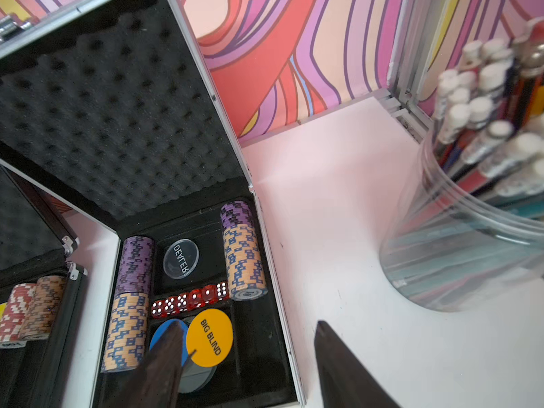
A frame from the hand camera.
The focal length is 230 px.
Q: Judging from the image, how far is pixel (8, 375) from the spot at (100, 116), in metres?
A: 0.329
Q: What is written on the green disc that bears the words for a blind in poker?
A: The disc bearing those words is yellow-orange rather than green, and it reads "BIG BLIND".
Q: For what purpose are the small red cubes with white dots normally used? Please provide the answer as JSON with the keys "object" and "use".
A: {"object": "dice", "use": "generating random numbers in games"}
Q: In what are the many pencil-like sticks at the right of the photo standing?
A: In a clear, round container
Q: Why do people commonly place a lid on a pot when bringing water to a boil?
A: A lid retains heat and steam, so the water boils sooner.
